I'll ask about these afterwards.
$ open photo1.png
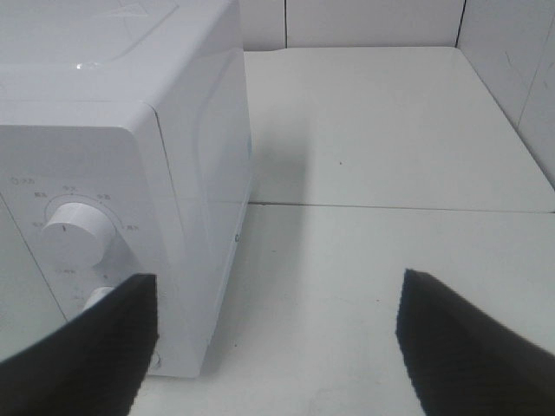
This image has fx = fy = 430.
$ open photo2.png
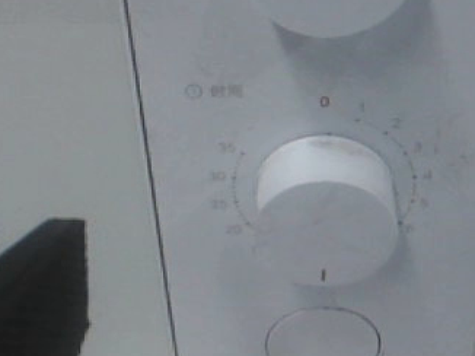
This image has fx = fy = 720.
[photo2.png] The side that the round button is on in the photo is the right.
